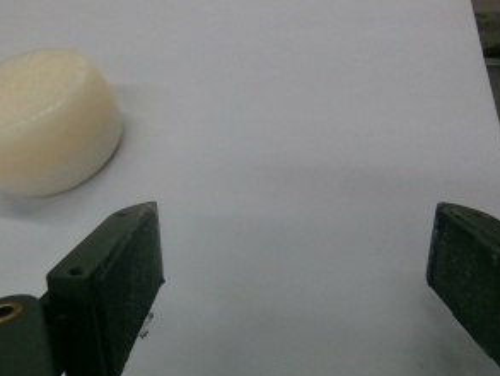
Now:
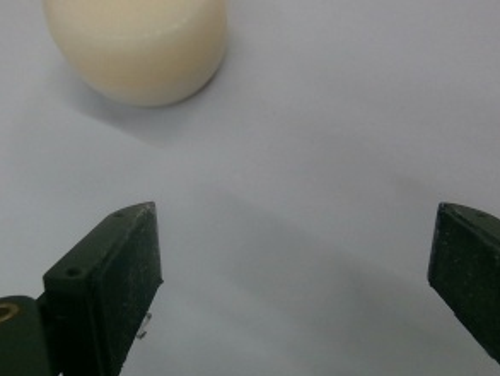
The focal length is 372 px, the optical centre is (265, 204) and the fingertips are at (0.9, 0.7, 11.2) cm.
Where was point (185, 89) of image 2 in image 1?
[86, 167]
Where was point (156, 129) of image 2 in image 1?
[63, 211]
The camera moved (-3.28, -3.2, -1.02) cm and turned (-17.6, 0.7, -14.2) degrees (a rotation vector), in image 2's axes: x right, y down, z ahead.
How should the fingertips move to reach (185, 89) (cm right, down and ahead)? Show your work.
Match in image 1: (86, 167)
Lens distortion: small
With the camera's turn undone = (86, 167) rotated by (17.6, -0.7, 14.2) degrees = (93, -6)
Parallax in y = -6 - 89 = -95 px
Pixels from centre = -6 - 204 = -210 px
Depth = (focal length × move down - pixels from centre × move ahead) / parallax = (372 × (-3.2) - (-210) × (-1.02)) / (-95) = (-1190.4 - 214.2) / (-95) = -1404.6 / (-95) = 14.8 cm
Right of the camera = (x - centre x) × depth / focal length = (185 - 265) × 14.8 / 372 = -3.2 cm
Down from the camera = (y - centre y) × depth / focal length = (89 - 204) × 14.8 / 372 = -4.6 cm
Offset = (right, down, depth) - fingertips = (-3.2, -4.6, 14.8) - (0.9, 0.7, 11.2) = (-4.1, -5.3, 3.6) cm
Between the fingers? no
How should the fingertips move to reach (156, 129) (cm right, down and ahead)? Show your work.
Match in image 1: (63, 211)
Lens distortion: small
With the camera's turn undone = (63, 211) rotated by (17.6, -0.7, 14.2) degrees = (63, 39)
Parallax in x = 63 - 156 = -93 px
Pixels from centre = 63 - 265 = -202 px
Depth = (focal length × move right - pixels from centre × move ahead) / parallax = (372 × (-3.28) - (-202) × (-1.02)) / (-93) = (-1220.16 - 206.04) / (-93) = -1426.2 / (-93) = 15.3 cm
Right of the camera = (x - centre x) × depth / focal length = (156 - 265) × 15.3 / 372 = -4.5 cm
Down from the camera = (y - centre y) × depth / focal length = (129 - 204) × 15.3 / 372 = -3.1 cm
Offset = (right, down, depth) - fingertips = (-4.5, -3.1, 15.3) - (0.9, 0.7, 11.2) = (-5.4, -3.8, 4.1) cm
Between the fingers? no
